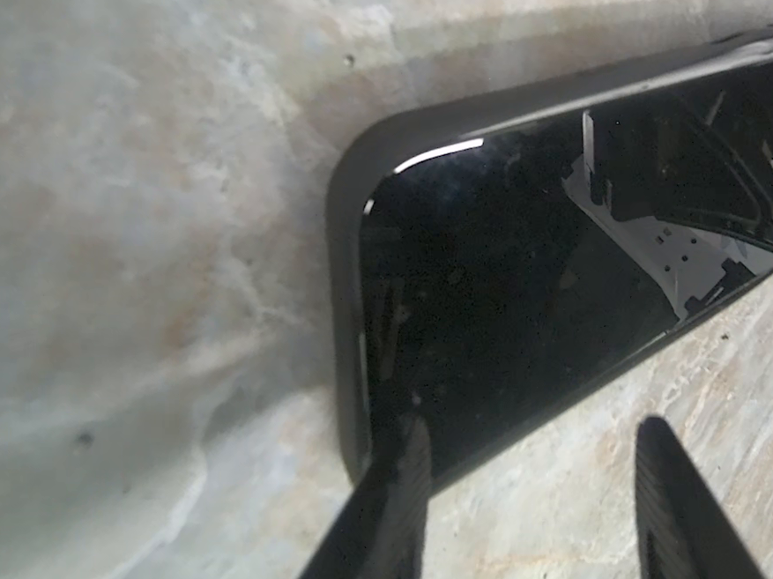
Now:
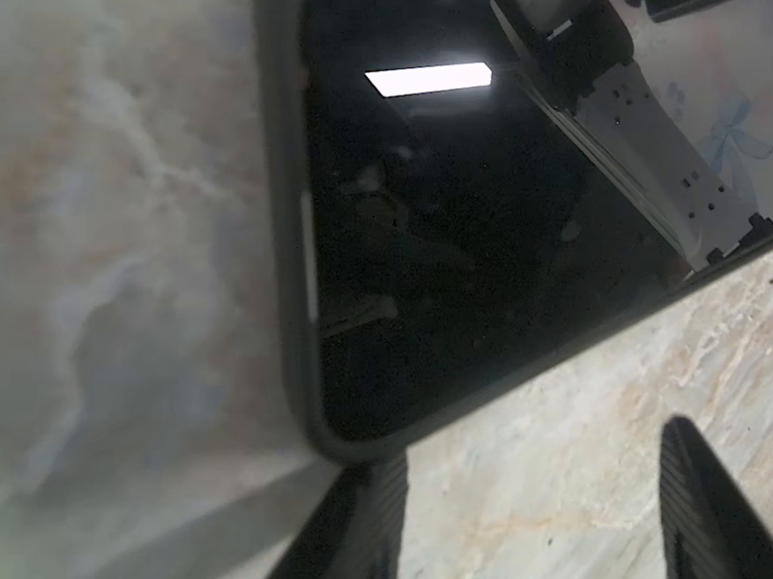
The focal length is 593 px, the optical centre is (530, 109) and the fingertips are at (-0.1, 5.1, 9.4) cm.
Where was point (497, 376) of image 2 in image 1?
[494, 435]
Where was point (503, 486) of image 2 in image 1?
[503, 527]
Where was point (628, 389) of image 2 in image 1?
[603, 439]
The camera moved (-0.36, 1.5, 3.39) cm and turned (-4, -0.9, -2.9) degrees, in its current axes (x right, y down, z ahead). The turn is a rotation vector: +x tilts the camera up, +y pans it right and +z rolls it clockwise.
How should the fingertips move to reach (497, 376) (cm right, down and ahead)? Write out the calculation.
In image 1: (494, 435)
Lens distortion: small
With the camera's turn undone = (494, 435) rotated by (4, 0.9, 2.9) degrees = (490, 381)
Shift in x = 490 − 497 = -7 px, too small to triangulate
Depth by eye ≈ 9.1 cm
Right of the camera ≈ -0.5 cm
Down from the camera ≈ 3.8 cm
From the fingertips = (right, down, depth) − fingertips = (-0.5, 3.8, 9.1) − (-0.1, 5.1, 9.4) = (-0.4, -1.3, -0.3) cm
Would the fingertips close on that exact spot? maybe
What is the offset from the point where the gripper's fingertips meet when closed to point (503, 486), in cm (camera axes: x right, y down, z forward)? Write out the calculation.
In image 1: (503, 527)
Lens distortion: small, but non-square pixels can throw off triangulation
Depth by eye ≈ 12.0 cm
Right of the camera ≈ -0.5 cm
Down from the camera ≈ 7.1 cm
From the fingertips = (right, down, depth) − fingertips = (-0.5, 7.1, 12.0) − (-0.1, 5.1, 9.4) = (-0.4, 2.0, 2.6) cm
Would the fingertips close on that exact spot? no
